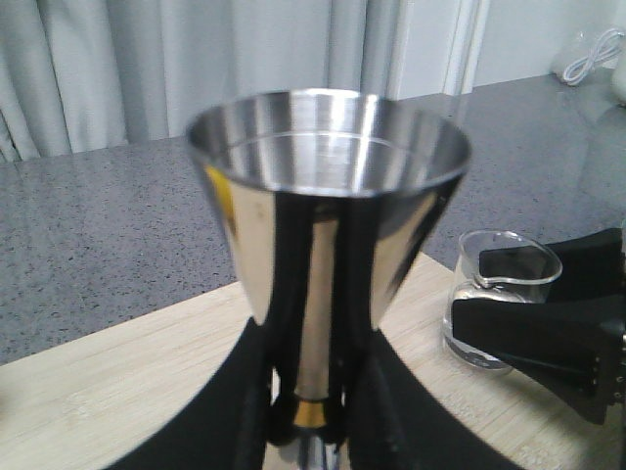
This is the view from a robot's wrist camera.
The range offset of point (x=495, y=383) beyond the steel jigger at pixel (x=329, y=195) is 195 mm.
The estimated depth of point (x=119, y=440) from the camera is 214 mm.
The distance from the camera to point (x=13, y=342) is 284 mm.
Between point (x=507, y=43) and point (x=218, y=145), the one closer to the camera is point (x=218, y=145).
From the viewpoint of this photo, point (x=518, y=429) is 232 mm away.
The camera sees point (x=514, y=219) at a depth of 457 mm.
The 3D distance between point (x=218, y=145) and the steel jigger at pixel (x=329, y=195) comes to 41 mm.
